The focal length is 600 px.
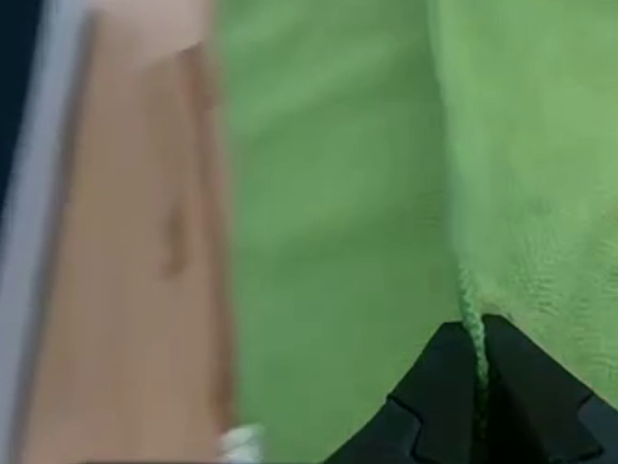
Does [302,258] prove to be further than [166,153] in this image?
No

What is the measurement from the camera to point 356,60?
209mm

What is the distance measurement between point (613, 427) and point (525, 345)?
0.03 meters

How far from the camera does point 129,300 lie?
24.1 cm

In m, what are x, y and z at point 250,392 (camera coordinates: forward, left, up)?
(0.204, 0.018, -0.053)

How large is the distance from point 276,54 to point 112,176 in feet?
0.28

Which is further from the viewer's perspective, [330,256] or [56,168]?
[56,168]

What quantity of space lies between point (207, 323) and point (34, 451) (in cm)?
8.3

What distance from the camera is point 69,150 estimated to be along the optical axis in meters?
0.28

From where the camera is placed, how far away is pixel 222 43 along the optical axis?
24.5 cm

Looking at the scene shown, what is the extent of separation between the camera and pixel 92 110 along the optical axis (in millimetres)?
278

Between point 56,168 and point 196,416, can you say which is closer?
point 196,416

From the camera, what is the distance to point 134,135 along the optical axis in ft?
0.87

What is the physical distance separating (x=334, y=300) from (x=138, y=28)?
0.16 m

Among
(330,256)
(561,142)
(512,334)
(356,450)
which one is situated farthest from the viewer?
(330,256)

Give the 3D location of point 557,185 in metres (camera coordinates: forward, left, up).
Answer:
(0.162, -0.070, 0.013)

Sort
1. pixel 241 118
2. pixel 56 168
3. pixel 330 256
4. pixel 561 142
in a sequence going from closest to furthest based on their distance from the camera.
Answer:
pixel 561 142 → pixel 330 256 → pixel 241 118 → pixel 56 168

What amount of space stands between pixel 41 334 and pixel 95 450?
5.4 cm

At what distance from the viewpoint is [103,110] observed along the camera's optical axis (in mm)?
276

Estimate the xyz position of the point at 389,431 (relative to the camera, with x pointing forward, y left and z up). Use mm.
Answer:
(64, -9, -21)

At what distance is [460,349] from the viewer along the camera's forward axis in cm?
8.8

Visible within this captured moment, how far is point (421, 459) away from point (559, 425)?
1.7cm

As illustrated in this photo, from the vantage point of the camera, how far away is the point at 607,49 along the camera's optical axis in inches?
6.71
